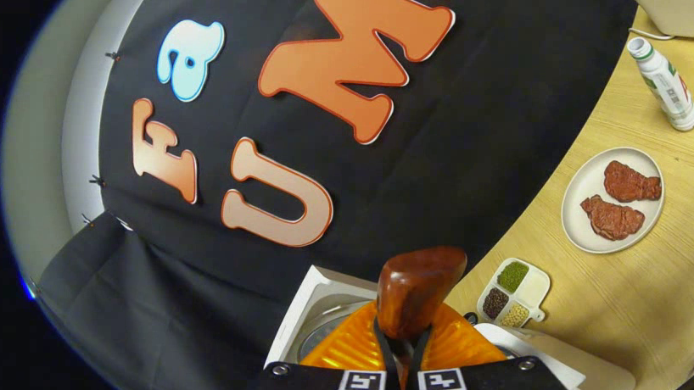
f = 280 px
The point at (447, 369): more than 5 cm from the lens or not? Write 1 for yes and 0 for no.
1
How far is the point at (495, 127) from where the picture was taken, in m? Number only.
0.507
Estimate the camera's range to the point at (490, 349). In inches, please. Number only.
3.0
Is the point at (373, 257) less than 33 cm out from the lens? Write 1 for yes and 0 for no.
0
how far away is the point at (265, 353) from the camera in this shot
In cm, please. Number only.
69.0
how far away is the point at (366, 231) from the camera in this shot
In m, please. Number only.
0.698
